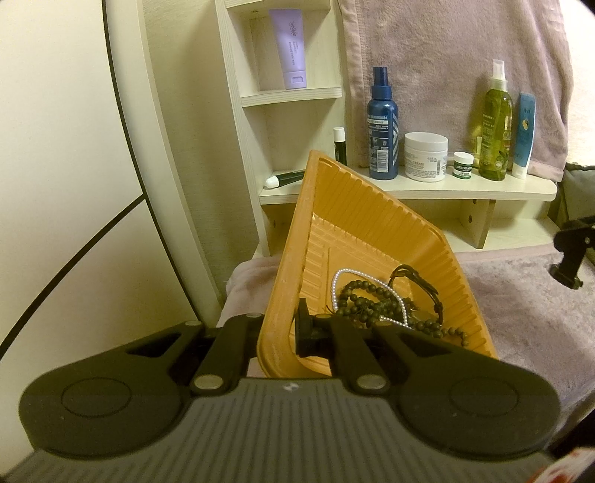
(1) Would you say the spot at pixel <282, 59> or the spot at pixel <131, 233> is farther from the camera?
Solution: The spot at pixel <131, 233>
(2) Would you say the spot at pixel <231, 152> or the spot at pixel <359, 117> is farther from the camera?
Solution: The spot at pixel <231, 152>
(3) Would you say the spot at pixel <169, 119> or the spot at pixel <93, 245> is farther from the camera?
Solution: The spot at pixel <169, 119>
